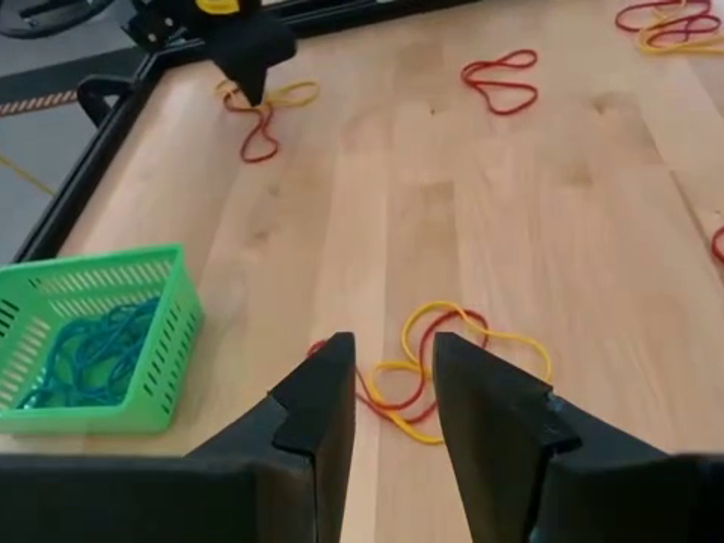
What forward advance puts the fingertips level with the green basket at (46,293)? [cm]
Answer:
It's 22.7 centimeters.
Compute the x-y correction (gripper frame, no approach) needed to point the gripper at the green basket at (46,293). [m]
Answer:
To center the green basket at (46,293) on the tool axis, the gripper moves 0.233 meters to the left and 0.076 meters down.
